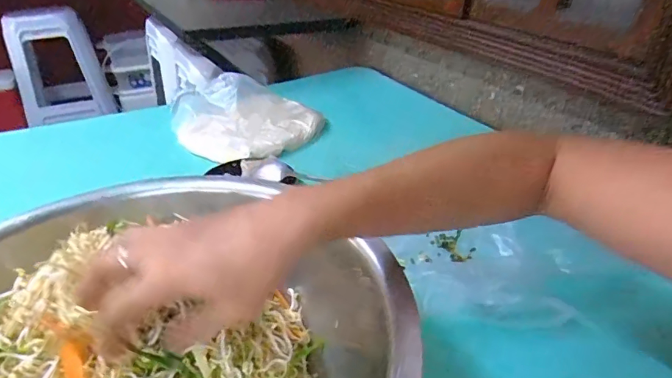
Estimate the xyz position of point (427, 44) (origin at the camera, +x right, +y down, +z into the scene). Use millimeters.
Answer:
(173, -274, 854)

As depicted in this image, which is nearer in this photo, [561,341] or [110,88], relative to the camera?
[561,341]

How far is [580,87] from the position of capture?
1.957 ft

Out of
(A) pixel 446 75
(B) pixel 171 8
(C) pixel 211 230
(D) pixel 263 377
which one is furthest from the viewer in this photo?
(B) pixel 171 8

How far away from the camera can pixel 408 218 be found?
31.6cm

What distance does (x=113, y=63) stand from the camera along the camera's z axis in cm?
233.7

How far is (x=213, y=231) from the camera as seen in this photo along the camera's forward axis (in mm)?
268

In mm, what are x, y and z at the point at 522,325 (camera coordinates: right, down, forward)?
(172, 126, 418)

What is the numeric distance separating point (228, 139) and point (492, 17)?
0.446m

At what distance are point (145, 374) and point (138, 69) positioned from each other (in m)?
2.314

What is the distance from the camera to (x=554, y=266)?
459mm

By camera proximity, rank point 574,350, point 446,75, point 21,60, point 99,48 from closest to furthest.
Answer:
point 574,350
point 446,75
point 21,60
point 99,48

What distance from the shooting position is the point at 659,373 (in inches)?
14.70

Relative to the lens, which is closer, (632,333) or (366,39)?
(632,333)

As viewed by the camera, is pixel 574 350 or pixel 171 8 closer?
pixel 574 350

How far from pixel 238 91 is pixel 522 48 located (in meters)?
0.464

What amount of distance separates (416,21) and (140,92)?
2.100 m

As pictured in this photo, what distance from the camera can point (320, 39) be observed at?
1.130m

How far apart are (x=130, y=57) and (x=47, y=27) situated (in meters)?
0.385

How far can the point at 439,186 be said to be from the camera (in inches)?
12.72

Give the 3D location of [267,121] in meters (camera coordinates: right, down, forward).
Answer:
(-0.115, -0.113, 0.760)

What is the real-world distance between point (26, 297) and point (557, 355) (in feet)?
1.384

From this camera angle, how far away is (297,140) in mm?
769
